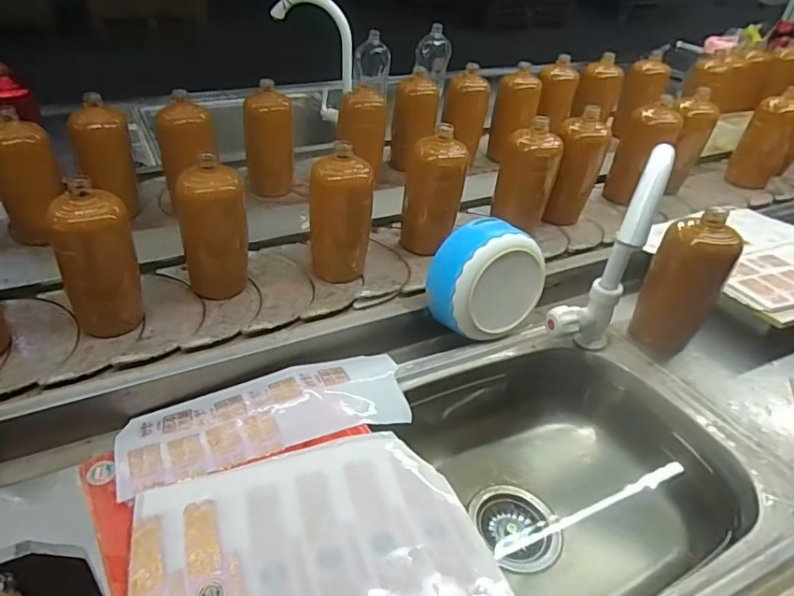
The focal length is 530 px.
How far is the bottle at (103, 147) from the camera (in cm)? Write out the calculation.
Edges: (85, 93), (134, 217)
Physical size ~ 20.8 cm
Size in pixels = sqrt((134 - 85)**2 + (217 - 93)**2) = 133 px
Distance from the camera = focal length * physical size / size in pixels = 530 * 20.8 / 133 = 82.9 cm
